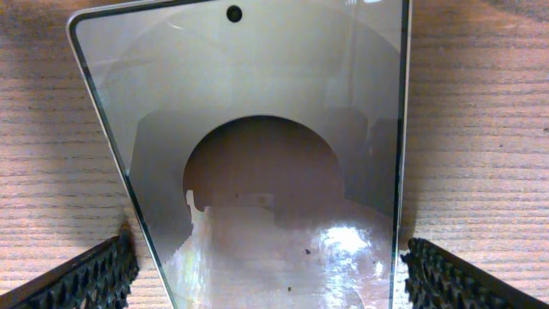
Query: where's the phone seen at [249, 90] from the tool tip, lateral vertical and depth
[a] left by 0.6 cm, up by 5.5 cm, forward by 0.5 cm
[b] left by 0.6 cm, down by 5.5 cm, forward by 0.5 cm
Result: a
